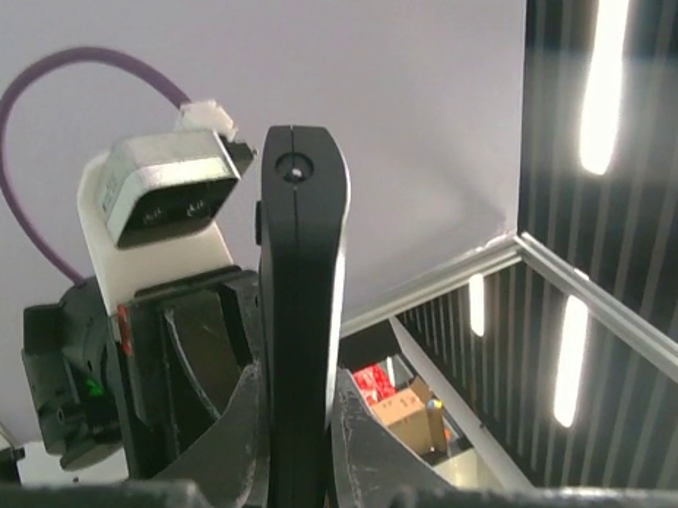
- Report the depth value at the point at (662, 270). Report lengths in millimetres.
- Around 2337 millimetres
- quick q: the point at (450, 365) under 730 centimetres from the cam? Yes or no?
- Yes
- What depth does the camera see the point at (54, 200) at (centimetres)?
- Around 67.4 centimetres
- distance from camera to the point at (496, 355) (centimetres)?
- Around 382.8 centimetres
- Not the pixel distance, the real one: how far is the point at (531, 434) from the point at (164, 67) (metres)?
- Around 3.716 metres
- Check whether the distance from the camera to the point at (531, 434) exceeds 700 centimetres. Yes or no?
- No
